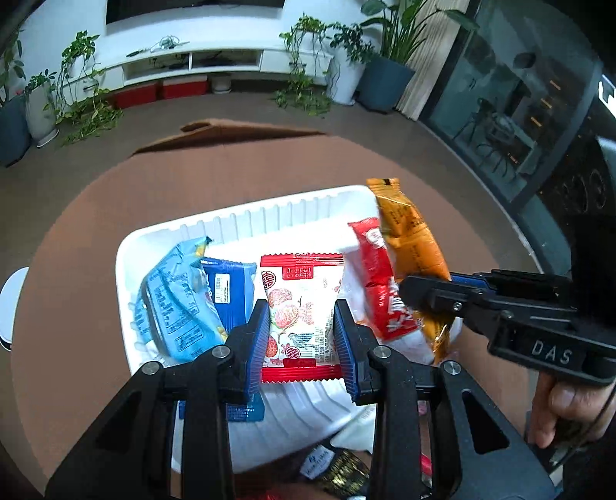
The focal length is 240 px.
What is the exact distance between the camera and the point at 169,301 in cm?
14.4

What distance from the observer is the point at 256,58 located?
4.125 feet

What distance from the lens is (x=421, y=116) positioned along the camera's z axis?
2067mm

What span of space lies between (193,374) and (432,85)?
261.9cm

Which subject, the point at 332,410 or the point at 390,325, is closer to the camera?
the point at 332,410

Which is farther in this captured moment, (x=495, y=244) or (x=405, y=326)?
(x=495, y=244)

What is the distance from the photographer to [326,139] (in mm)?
381

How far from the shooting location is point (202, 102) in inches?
51.13

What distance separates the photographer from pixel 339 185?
31.2cm

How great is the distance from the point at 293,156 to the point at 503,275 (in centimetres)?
29.8

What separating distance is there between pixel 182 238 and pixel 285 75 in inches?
69.01

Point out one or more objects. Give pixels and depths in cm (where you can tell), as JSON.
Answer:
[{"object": "red-and-white snack packet", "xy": [300, 303], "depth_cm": 11.5}, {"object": "white tray", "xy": [246, 215], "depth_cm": 21.4}, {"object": "round brown table", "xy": [77, 269]}, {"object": "cardboard box", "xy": [230, 132], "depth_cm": 31.0}]

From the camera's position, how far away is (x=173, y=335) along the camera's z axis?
5.27 inches

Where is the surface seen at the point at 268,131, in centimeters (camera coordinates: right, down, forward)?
(-5.0, -17.6, 33.8)

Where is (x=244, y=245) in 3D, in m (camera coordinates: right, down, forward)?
(-0.053, 0.000, 0.222)

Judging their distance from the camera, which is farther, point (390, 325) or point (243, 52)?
point (243, 52)

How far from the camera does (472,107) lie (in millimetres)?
1657

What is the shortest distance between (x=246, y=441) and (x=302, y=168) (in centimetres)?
31.3
